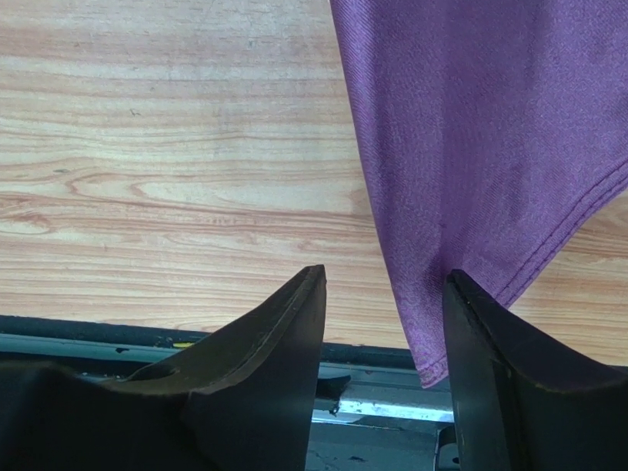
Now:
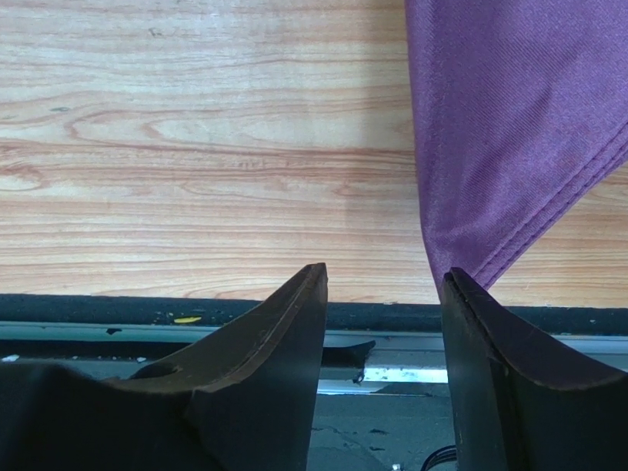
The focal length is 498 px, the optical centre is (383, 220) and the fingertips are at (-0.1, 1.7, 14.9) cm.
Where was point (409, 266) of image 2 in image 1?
[374, 314]
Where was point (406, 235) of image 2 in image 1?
[368, 287]
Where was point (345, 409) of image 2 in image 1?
[325, 436]
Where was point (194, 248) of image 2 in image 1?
[180, 288]
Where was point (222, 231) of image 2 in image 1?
[203, 275]
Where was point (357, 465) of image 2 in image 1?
out of view
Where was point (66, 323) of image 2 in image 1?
[81, 341]
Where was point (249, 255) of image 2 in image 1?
[228, 297]
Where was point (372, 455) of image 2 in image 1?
out of view
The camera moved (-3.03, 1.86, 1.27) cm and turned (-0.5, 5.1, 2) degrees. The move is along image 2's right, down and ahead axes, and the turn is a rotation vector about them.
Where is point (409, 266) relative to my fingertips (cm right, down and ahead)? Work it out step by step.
Match in image 1: (374, 314)
Lens distortion: small
With the camera's turn undone = (374, 314) rotated by (0.5, -5.1, -2) degrees = (333, 311)
Parallax in x = 333 - 409 = -76 px
Pixels from centre = 333 - 383 = -50 px
Depth = (focal length * move right - pixels from centre * move ahead) / parallax = (498 * (-3.03) - (-50) * 1.27) / (-76) = (-1508.94 - (-63.5)) / (-76) = -1445.44 / (-76) = 19.0 cm
Right of the camera = (x - centre x) * depth / focal length = (409 - 383) * 19.0 / 498 = 1.0 cm
Down from the camera = (y - centre y) * depth / focal length = (266 - 220) * 19.0 / 498 = 1.8 cm
From the fingertips = (right, down, depth) - fingertips = (1.0, 1.8, 19.0) - (-0.1, 1.7, 14.9) = (1.1, 0.1, 4.1) cm
Between the fingers? no
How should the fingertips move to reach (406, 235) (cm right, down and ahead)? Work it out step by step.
Match in image 1: (368, 287)
Lens distortion: small
With the camera's turn undone = (368, 287) rotated by (0.5, -5.1, -2) degrees = (326, 284)
Parallax in x = 326 - 406 = -80 px
Pixels from centre = 326 - 383 = -57 px
Depth = (focal length * move right - pixels from centre * move ahead) / parallax = (498 * (-3.03) - (-57) * 1.27) / (-80) = (-1508.94 - (-72.39)) / (-80) = -1436.55 / (-80) = 18.0 cm
Right of the camera = (x - centre x) * depth / focal length = (406 - 383) * 18.0 / 498 = 0.8 cm
Down from the camera = (y - centre y) * depth / focal length = (235 - 220) * 18.0 / 498 = 0.5 cm
From the fingertips = (right, down, depth) - fingertips = (0.8, 0.5, 18.0) - (-0.1, 1.7, 14.9) = (0.9, -1.2, 3.1) cm
Between the fingers? no
